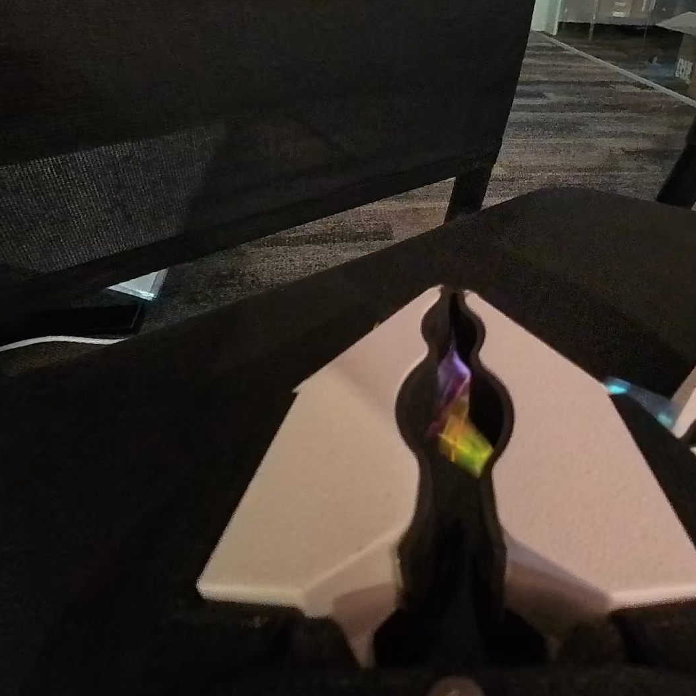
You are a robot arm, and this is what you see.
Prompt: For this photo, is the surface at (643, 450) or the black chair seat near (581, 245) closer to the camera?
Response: The surface at (643, 450) is nearer.

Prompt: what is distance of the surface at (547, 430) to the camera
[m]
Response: Looks like 0.083 metres.

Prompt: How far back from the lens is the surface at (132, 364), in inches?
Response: Its depth is about 12.1 inches.

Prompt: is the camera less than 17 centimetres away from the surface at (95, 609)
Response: Yes

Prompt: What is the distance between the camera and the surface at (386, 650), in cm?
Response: Looks like 16.9 centimetres.

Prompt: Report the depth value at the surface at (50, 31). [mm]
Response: Somewhere near 275 millimetres.

